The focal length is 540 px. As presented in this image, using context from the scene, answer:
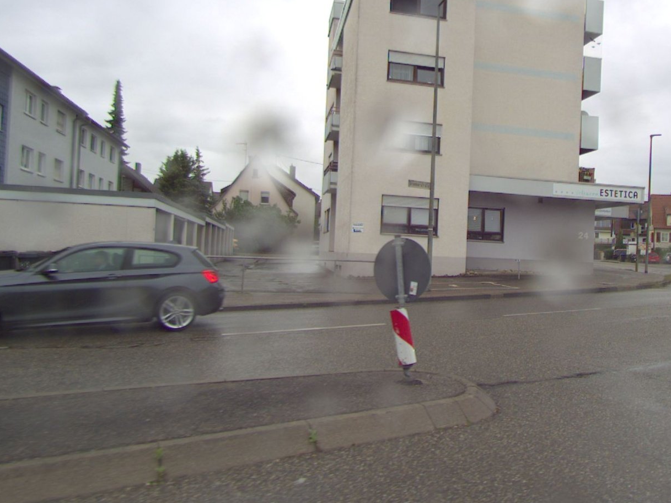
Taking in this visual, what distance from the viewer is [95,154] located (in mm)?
41279

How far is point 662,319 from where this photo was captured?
32.9 feet

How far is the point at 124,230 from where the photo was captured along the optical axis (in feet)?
48.2

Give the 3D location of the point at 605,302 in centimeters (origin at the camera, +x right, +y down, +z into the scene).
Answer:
(671, 121, 1285)

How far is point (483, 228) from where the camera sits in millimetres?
24596

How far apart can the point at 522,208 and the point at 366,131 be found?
841cm

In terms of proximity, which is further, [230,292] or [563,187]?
[563,187]

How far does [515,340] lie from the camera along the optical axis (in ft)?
25.9

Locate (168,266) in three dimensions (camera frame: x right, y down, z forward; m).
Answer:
(-2.66, 0.24, 9.15)

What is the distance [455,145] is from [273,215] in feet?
129

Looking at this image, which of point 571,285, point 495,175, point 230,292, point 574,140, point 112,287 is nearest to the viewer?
point 112,287

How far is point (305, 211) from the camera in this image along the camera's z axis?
229 ft

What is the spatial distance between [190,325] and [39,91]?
25883mm

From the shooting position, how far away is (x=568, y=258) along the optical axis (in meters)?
25.0

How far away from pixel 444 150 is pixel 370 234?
468 cm

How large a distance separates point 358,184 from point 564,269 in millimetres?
10341

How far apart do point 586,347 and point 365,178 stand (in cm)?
1539

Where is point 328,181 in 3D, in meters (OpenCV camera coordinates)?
(-0.28, -3.33, 26.89)

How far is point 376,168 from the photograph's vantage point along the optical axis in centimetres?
2213

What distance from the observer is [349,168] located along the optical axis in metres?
22.0

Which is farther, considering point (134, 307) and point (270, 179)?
point (270, 179)

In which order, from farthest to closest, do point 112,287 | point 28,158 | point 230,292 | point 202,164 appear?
point 202,164, point 28,158, point 230,292, point 112,287

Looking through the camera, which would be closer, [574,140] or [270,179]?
[574,140]
